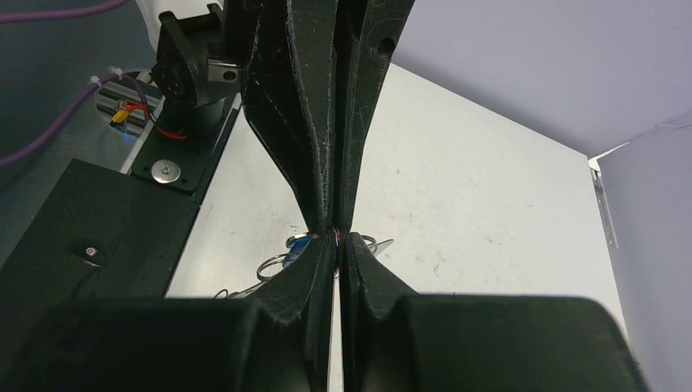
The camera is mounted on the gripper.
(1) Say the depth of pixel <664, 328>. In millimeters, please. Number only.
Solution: 583
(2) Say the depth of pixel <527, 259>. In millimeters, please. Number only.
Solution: 569
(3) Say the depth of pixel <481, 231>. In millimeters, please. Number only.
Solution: 554
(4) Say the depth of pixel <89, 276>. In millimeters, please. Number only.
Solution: 325
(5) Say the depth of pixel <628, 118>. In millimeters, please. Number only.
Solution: 683
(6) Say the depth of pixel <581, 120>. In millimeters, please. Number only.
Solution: 708
